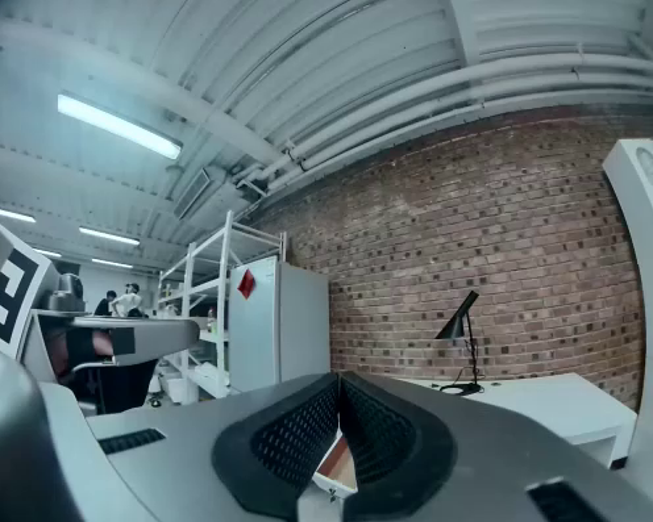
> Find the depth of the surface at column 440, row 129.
1.281 metres
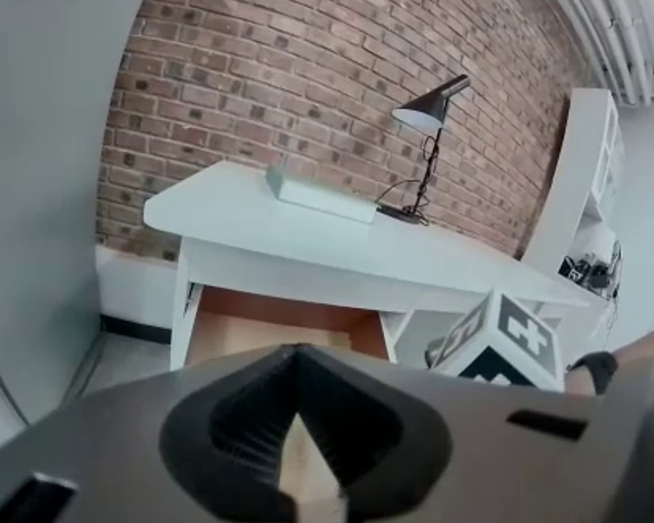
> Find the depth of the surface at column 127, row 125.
0.474 metres
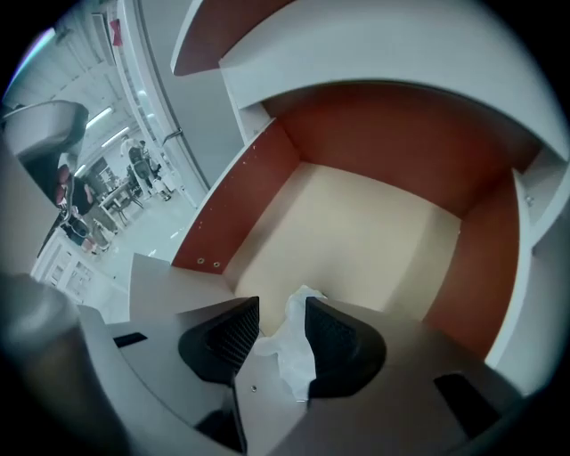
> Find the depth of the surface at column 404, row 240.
0.126 metres
